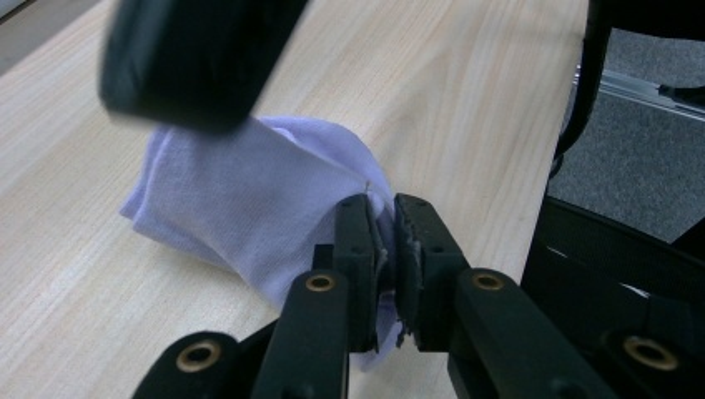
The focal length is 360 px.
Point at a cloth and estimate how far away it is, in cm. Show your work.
Position in the image: (250, 200)
Endpoints: (230, 270), (311, 119)
Apparent span = sqrt((311 - 230)^2 + (270 - 119)^2) = 171 px
Actual span: about 5.0 cm
Distance = focal length * actual span / apparent span = 360 * 5.0 / 171 = 10.5 cm
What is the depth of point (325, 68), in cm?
17.6
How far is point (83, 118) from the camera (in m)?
0.158
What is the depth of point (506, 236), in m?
0.137
